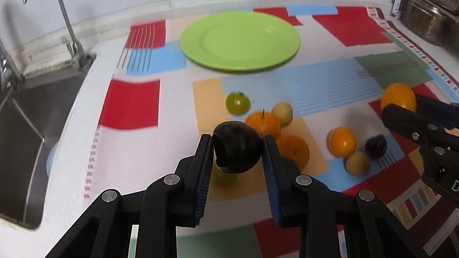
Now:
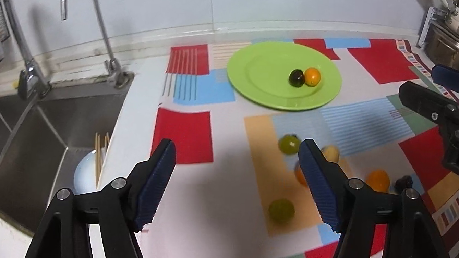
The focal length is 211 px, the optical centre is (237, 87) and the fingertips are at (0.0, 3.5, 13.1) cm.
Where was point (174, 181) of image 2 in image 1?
[118, 147]
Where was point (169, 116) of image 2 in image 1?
[120, 87]
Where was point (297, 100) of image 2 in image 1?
[250, 63]
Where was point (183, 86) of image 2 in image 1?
[137, 59]
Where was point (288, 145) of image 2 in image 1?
[234, 104]
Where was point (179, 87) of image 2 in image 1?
[134, 60]
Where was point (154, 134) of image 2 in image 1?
[103, 105]
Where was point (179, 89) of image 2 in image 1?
[133, 62]
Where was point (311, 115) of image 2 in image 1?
[264, 76]
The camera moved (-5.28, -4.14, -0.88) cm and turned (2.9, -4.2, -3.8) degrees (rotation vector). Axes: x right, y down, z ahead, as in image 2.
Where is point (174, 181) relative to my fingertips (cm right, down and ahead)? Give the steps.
In image 1: (118, 147)
Lens distortion: too large to triangulate
Estimated depth ≈ 23.1 cm
Right of the camera ≈ -7.7 cm
Down from the camera ≈ 11.5 cm
From the fingertips = (right, down, depth) − fingertips = (-7.7, 11.5, 23.1) − (0.0, 3.5, 13.1) = (-7.7, 8.0, 10.0) cm
Between the fingers? no
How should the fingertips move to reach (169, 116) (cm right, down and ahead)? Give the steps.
In image 1: (120, 87)
Lens distortion: too large to triangulate
Estimated depth ≈ 30.7 cm
Right of the camera ≈ -10.3 cm
Down from the camera ≈ 4.4 cm
From the fingertips = (right, down, depth) − fingertips = (-10.3, 4.4, 30.7) − (0.0, 3.5, 13.1) = (-10.3, 0.9, 17.6) cm
Between the fingers? no
